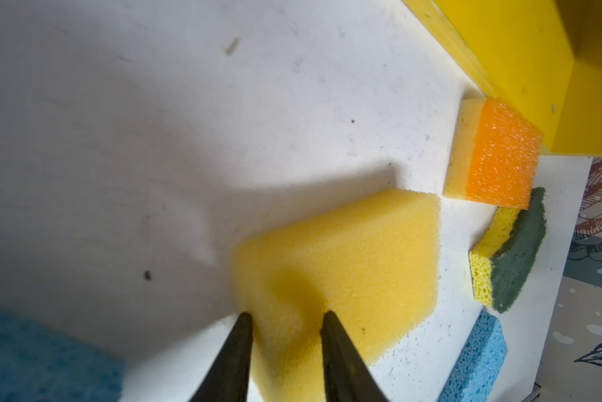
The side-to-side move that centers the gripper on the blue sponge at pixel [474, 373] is 18.4 cm to the right.
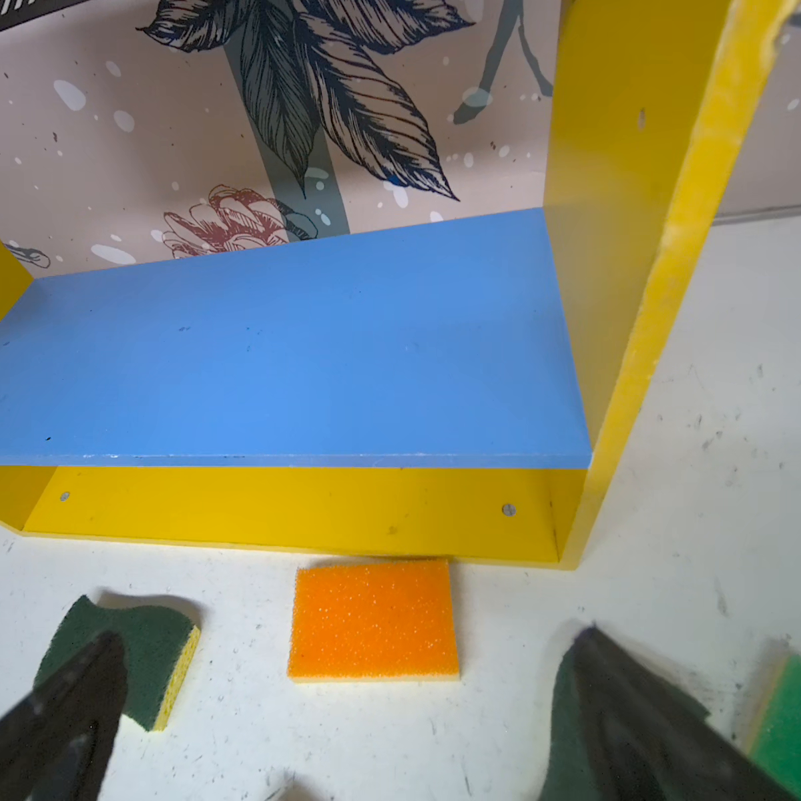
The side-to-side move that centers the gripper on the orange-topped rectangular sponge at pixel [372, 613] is 1.5 cm to the right.
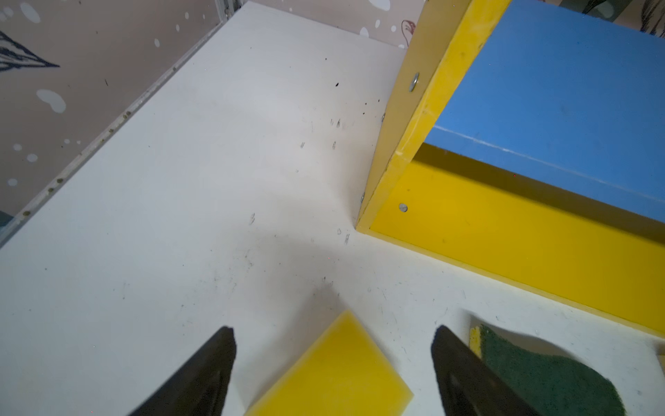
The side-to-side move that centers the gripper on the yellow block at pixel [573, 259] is 26.0 cm to the right.
